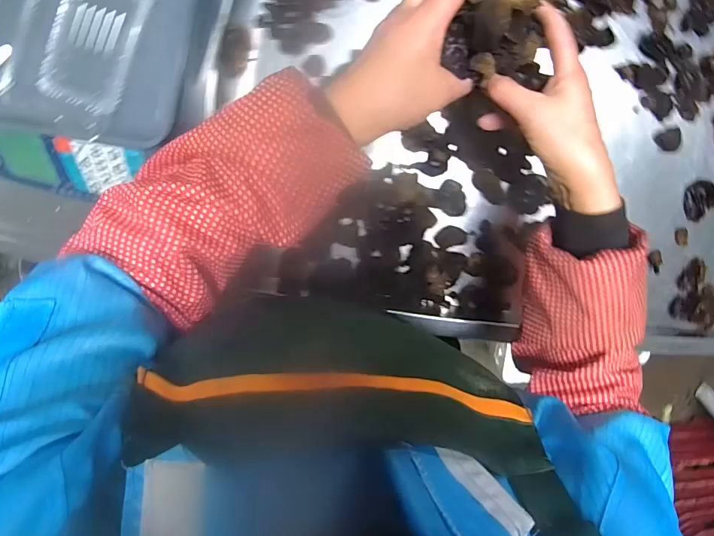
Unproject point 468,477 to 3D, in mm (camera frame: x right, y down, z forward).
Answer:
(54, 101, 203)

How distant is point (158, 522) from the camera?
13.8 centimetres

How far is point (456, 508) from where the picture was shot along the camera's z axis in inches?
7.29

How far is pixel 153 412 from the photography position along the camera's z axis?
0.20 metres

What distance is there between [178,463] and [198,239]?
0.15 m

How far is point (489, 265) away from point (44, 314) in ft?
1.41

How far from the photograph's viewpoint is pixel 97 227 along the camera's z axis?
0.872 ft

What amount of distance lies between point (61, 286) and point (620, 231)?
0.37m

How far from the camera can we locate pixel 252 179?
0.27 meters

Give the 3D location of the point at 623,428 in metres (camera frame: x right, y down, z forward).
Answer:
(0.190, 0.119, 0.278)

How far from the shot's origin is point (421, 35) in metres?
0.27

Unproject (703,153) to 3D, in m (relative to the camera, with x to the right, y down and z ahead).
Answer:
(0.421, -0.123, 0.429)

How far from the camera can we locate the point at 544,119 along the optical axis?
0.28 metres

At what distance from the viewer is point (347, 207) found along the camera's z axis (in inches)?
18.78

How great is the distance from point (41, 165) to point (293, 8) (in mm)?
328

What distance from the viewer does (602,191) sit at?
0.28m

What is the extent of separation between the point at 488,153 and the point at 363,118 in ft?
0.75
